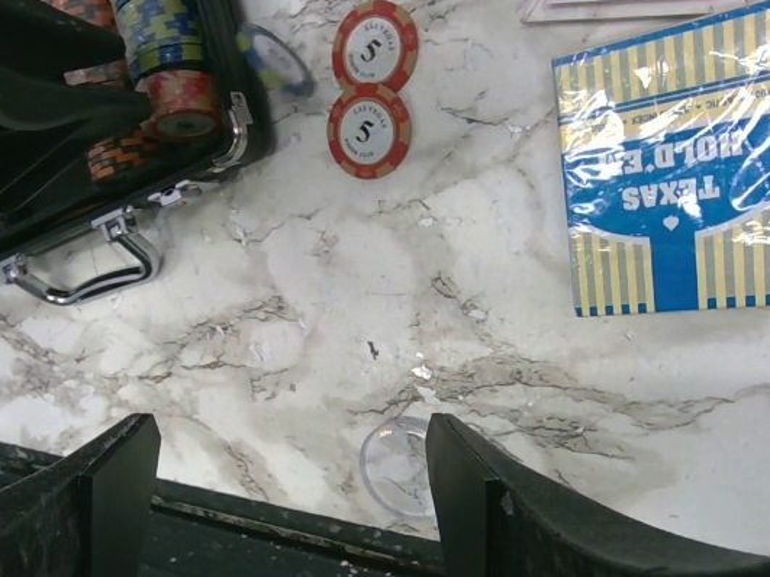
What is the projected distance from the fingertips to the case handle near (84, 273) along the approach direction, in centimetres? 21.1 cm
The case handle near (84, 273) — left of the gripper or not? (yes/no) Yes
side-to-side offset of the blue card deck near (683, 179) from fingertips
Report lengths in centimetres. 12.3 cm right
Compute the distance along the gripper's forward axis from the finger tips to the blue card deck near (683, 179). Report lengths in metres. 0.088 m
